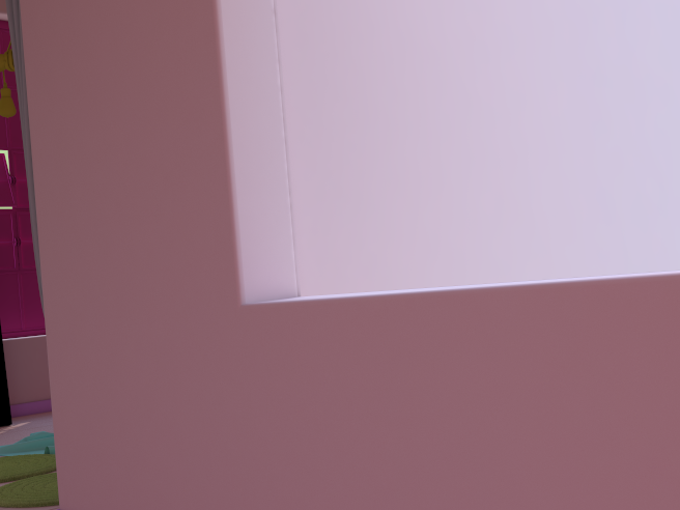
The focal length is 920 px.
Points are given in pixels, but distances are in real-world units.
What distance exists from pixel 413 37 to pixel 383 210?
2.36ft

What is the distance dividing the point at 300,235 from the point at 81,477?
144 centimetres

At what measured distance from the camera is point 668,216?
4.84 metres

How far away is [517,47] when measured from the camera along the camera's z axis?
406cm

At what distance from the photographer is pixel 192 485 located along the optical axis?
311 cm

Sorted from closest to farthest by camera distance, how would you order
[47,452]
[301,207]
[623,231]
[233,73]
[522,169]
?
[233,73] → [301,207] → [522,169] → [623,231] → [47,452]

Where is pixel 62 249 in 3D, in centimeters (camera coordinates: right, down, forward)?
(-113, -2, 375)

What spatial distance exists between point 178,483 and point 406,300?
4.26ft

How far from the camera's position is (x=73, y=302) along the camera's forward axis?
12.1 feet

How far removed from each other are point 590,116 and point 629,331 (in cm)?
274

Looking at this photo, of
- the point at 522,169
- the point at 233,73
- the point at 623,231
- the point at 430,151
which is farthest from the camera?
the point at 623,231

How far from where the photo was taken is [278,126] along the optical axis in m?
3.02

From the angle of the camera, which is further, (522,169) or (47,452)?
(47,452)

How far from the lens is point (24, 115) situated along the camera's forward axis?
13.1 feet

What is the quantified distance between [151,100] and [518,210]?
1664mm

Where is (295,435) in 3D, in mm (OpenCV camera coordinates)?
(-129, 530, 2683)

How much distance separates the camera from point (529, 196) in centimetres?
404

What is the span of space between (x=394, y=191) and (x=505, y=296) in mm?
1420

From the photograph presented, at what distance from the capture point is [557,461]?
79.2 inches

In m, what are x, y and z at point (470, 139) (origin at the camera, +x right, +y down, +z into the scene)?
(0.54, -0.48, 3.79)

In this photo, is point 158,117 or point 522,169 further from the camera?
point 522,169

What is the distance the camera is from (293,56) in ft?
10.5

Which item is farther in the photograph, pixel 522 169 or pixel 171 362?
pixel 522 169
